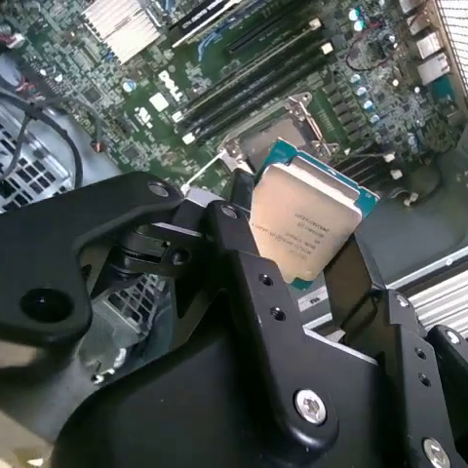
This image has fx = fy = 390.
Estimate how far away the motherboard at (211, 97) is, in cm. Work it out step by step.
True size ≈ 38.0 cm
Opposite edges: (26, 97), (454, 97)
Apparent size = 454 - 26 = 428 px
Distance from the camera = focal length × true size / apparent size = 390 × 38.0 / 428 = 34.6 cm
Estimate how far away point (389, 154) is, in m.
0.364
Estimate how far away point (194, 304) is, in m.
0.104
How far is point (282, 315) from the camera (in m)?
0.081
